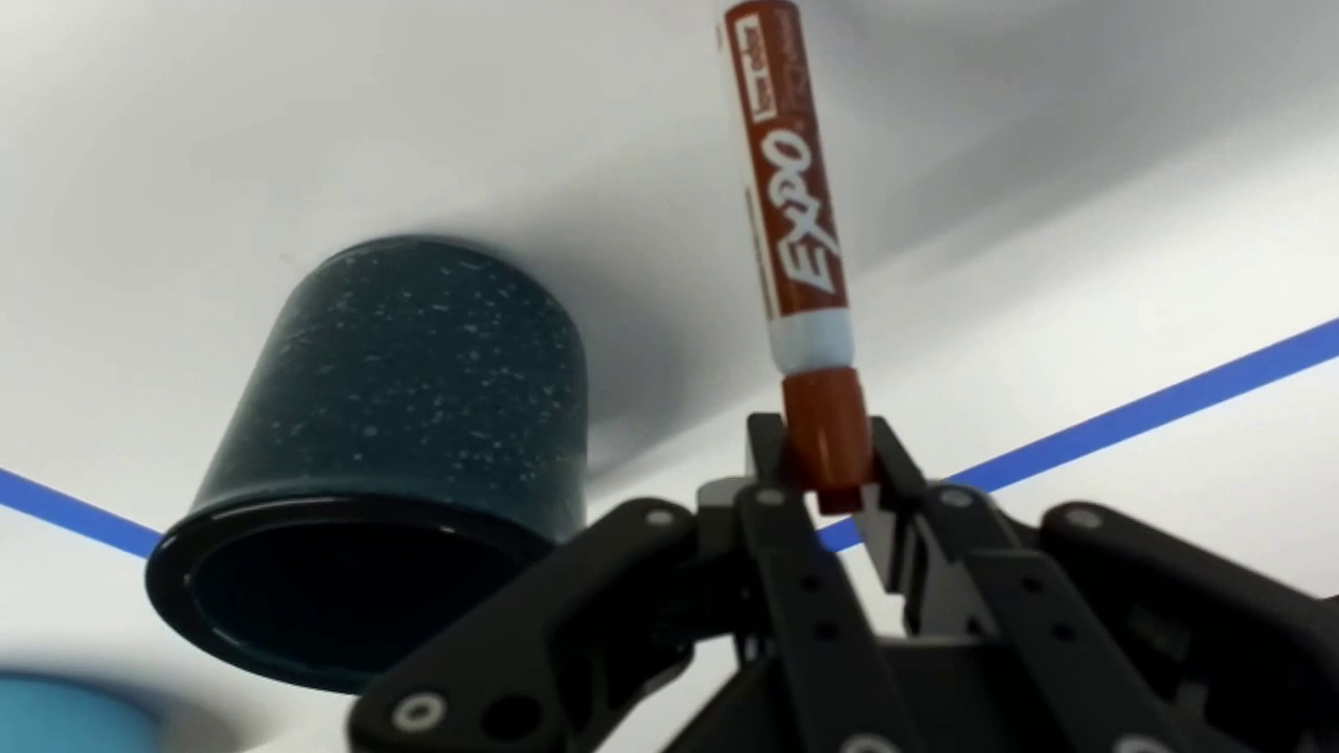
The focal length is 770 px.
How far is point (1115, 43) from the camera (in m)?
0.19
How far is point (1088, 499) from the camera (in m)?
0.33
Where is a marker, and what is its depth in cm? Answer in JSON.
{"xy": [759, 40], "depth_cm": 15.9}
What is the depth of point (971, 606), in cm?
9.7
